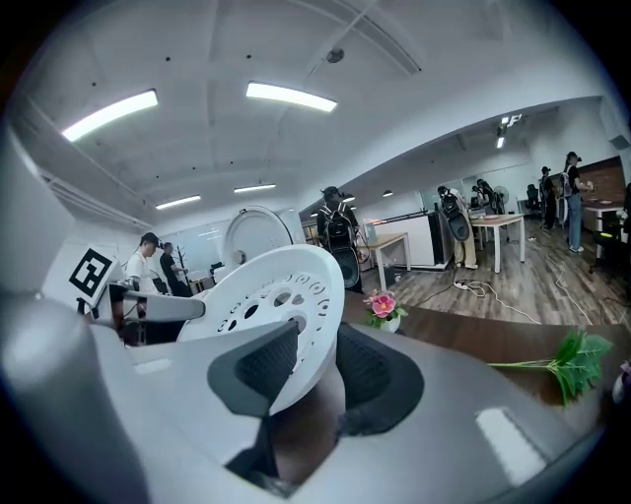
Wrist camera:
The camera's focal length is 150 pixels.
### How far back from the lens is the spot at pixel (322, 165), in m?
~3.804m

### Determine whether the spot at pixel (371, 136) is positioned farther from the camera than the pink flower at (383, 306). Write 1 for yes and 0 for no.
1

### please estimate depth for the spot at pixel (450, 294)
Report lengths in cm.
~143.2cm

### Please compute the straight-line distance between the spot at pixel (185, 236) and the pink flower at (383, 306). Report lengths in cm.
~584.3cm

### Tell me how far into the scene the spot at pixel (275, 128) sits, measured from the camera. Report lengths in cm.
~274.4cm

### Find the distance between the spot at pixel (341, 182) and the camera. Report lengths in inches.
~138.4in

